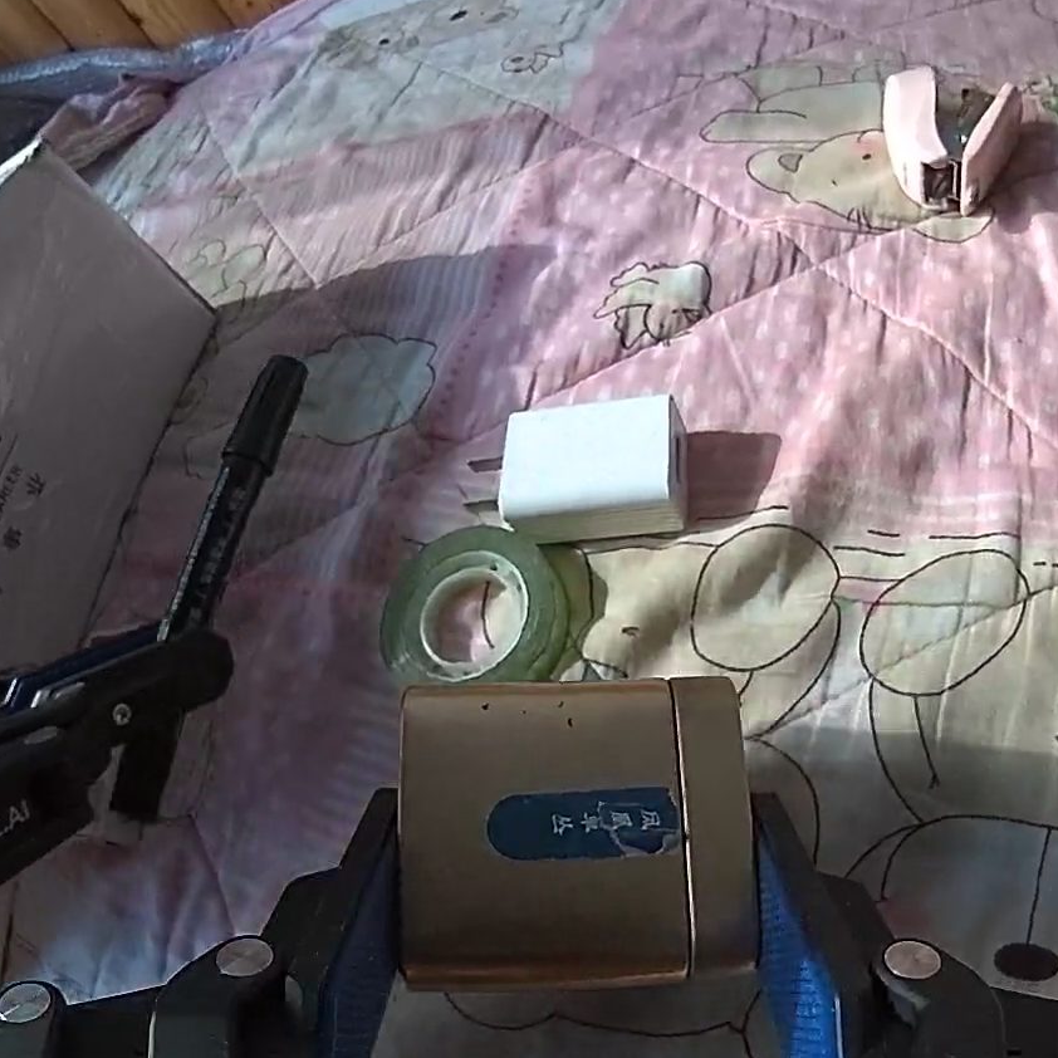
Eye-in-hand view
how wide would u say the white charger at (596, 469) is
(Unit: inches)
About 1.8in
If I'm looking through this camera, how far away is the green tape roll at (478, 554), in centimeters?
About 19.7cm
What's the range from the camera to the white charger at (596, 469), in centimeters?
About 18.1cm
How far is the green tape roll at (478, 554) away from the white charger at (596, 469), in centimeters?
About 3.9cm
